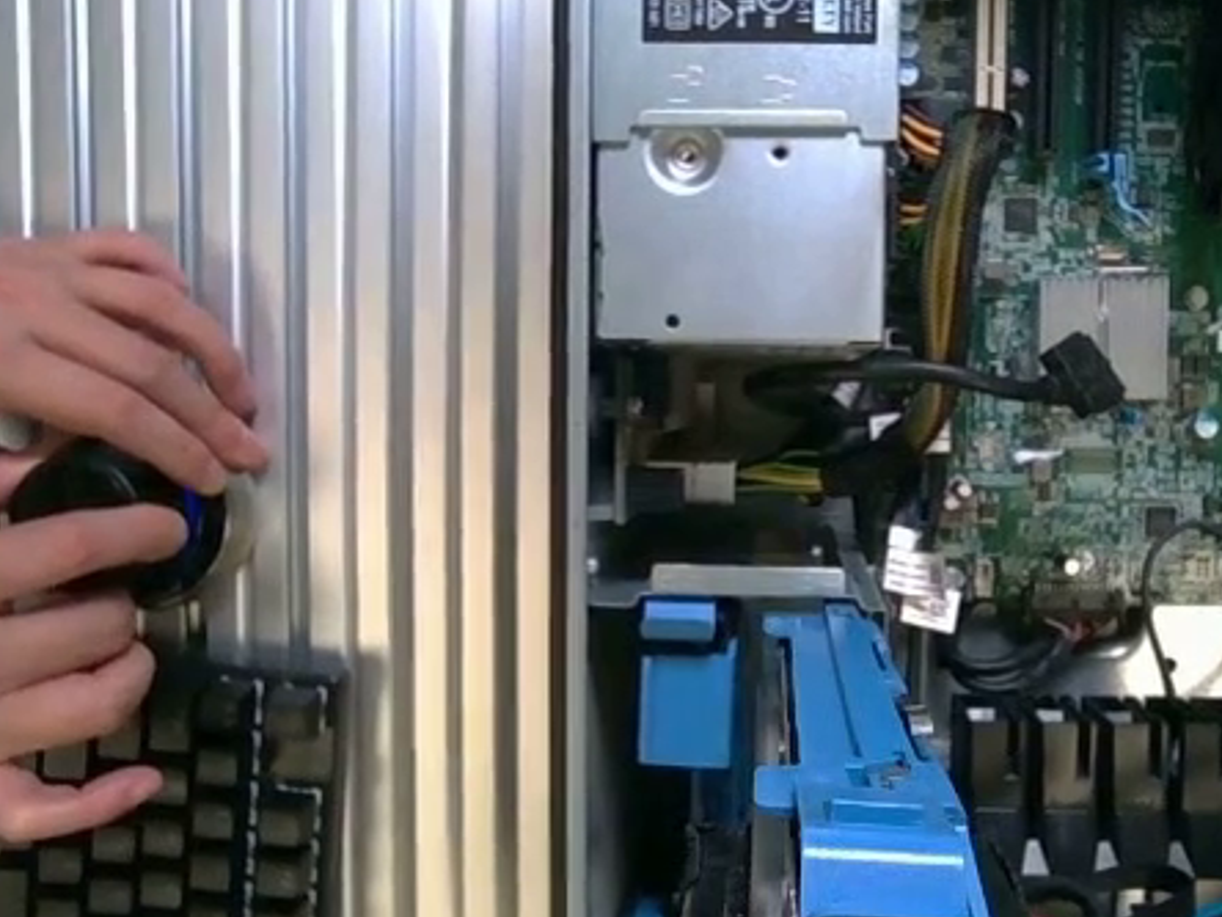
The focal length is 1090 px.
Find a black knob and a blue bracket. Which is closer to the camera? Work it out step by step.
Black knob: at (86, 475), depth ≈ 35.7 cm
Blue bracket: at (686, 659), depth ≈ 25.1 cm
Compare the depths: 25.1 < 35.7
Answer: blue bracket
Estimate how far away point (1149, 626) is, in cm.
38.6
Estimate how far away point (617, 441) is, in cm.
26.2
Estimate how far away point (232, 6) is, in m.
0.41
